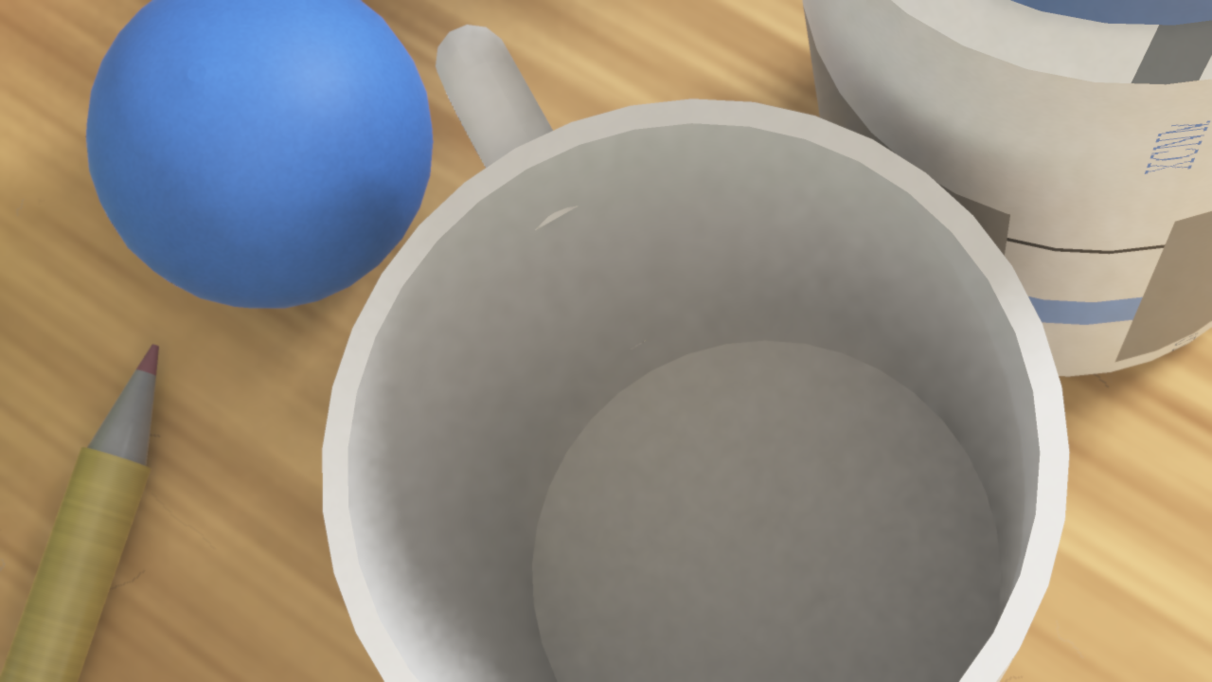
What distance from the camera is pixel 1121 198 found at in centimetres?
20.6

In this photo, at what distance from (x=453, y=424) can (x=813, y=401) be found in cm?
7.8

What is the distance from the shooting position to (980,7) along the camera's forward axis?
0.175 meters

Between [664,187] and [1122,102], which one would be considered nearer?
[1122,102]

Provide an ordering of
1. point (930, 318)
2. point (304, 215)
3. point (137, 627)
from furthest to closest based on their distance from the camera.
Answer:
point (137, 627), point (304, 215), point (930, 318)

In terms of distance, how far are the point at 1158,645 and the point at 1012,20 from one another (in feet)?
0.468

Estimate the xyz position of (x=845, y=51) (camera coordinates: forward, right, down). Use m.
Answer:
(0.209, 0.028, -0.034)

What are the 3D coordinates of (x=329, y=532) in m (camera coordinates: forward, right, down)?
(0.201, -0.031, 0.022)

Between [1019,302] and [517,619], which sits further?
[517,619]

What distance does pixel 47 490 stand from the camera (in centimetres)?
32.2

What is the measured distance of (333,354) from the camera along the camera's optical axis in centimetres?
31.9

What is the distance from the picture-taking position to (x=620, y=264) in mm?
250

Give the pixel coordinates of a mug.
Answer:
(690,410)

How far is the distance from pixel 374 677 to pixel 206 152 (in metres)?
0.093

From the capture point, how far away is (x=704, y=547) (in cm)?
29.5

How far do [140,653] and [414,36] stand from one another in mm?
121

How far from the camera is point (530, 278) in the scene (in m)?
0.237

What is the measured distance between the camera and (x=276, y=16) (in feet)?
0.911
